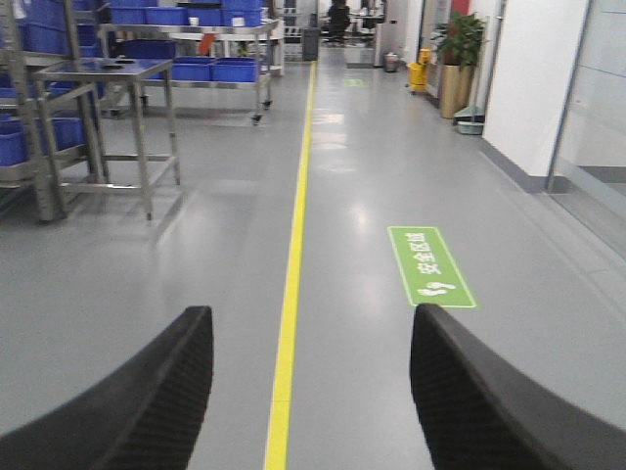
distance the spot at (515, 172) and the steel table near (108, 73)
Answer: The distance is about 2.62 m.
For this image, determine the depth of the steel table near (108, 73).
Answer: Close to 2.37 m.
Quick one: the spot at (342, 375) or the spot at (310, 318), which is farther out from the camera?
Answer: The spot at (310, 318), by depth.
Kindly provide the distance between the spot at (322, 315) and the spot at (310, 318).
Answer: That's roughly 0.05 m.
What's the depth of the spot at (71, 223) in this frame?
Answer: The spot at (71, 223) sits about 2.60 m away.
